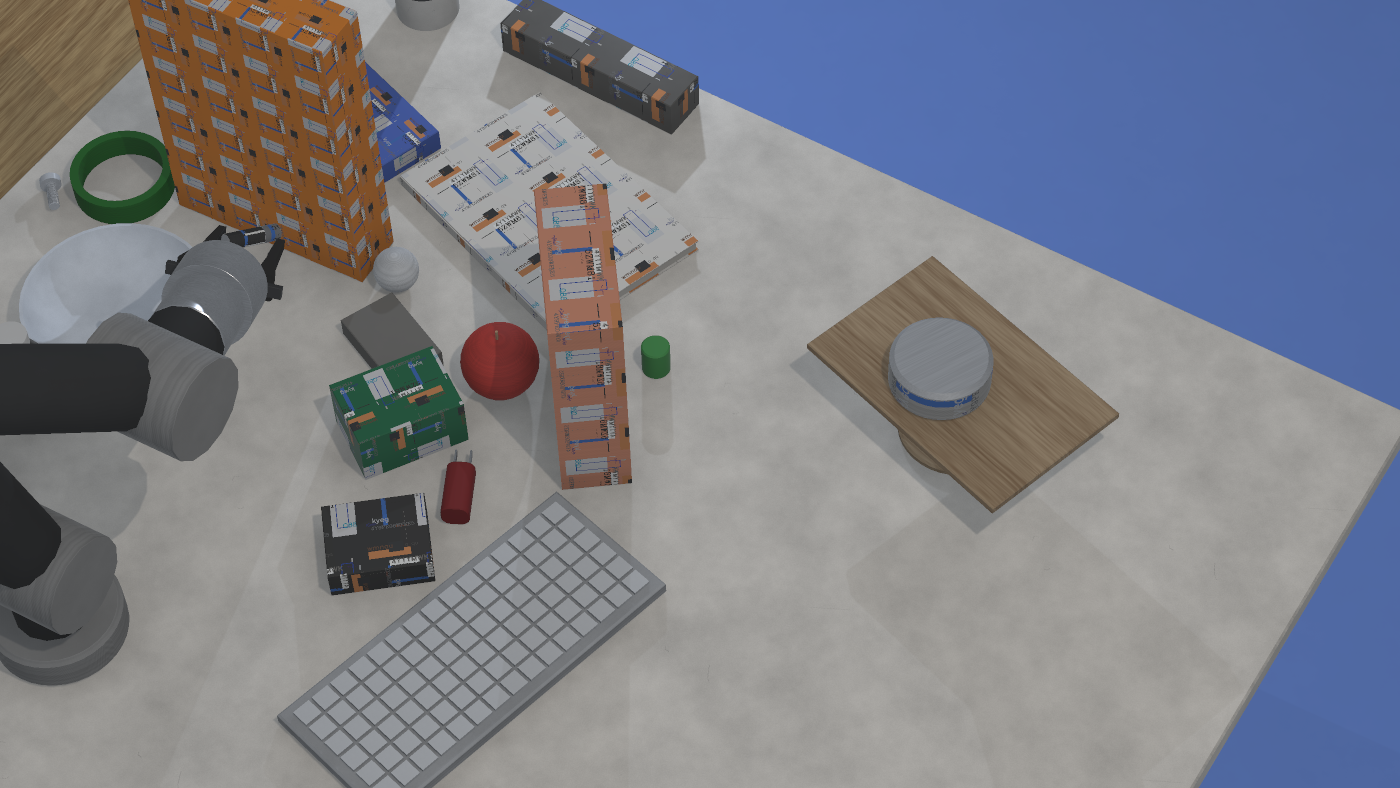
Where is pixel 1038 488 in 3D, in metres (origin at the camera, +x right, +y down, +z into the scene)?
(0.282, 0.079, 2.367)

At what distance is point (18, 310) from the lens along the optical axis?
249.5 centimetres

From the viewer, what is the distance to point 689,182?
257.1cm

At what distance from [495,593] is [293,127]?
1.408ft

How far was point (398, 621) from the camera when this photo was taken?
7.488 ft

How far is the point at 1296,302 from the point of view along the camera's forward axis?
328.5 centimetres

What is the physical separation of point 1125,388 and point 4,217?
1011mm

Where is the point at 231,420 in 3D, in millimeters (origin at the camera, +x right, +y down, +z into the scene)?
(-399, 23, 2421)

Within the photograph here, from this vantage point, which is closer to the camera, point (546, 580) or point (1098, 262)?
point (546, 580)

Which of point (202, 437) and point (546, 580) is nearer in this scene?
point (202, 437)

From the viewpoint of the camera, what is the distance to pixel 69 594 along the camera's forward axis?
86.19 inches

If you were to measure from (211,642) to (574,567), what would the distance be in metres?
0.298

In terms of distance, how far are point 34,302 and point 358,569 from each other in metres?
0.413

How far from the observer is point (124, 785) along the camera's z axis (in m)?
2.213

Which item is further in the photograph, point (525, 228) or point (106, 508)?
point (525, 228)

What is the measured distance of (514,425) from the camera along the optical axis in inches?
95.01

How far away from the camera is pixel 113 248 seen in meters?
2.509

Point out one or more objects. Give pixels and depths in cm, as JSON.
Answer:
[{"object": "box", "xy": [399, 412], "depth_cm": 235.7}]
